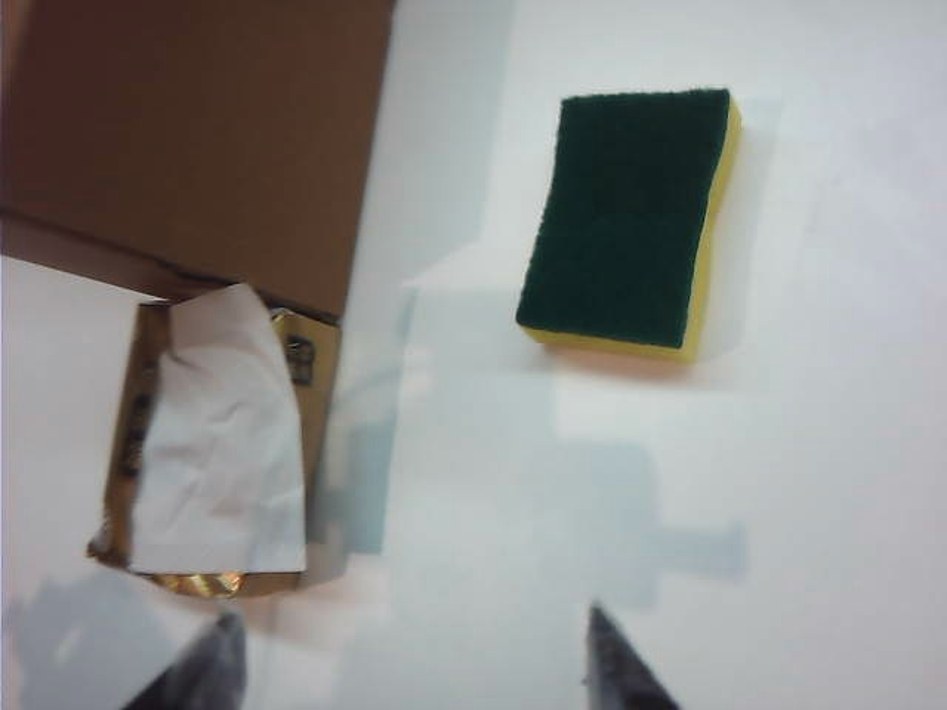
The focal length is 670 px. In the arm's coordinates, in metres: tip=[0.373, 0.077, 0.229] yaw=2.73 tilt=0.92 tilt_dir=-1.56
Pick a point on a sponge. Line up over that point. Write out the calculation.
Sponge: at (631, 222)
Going straight down, the gripper lands at: (696, 568)
Error right in the picture ≈ -0.010 m
Error up in the picture ≈ 0.131 m
Picture right, in the arm's axes = (cos(yaw), sin(yaw)) = (cos(2.73), sin(2.73)) = (-0.916, 0.400)
Picture up, in the arm's axes = (-sin(yaw), cos(yaw)) = (-0.400, -0.916)
Move = error right · picture right + error up · picture up = -0.010 · (-0.916, 0.400) + 0.131 · (-0.400, -0.916) = (-0.043, -0.124) m
New position = tip + move = (0.373, 0.077) + (-0.043, -0.124) = (0.330, -0.047) m
Length of the move = √((-0.043)² + (-0.124)²) = 0.131 m
Lined up before the move (within 0.02 m)? 0.131 ≥ 0.02, so no
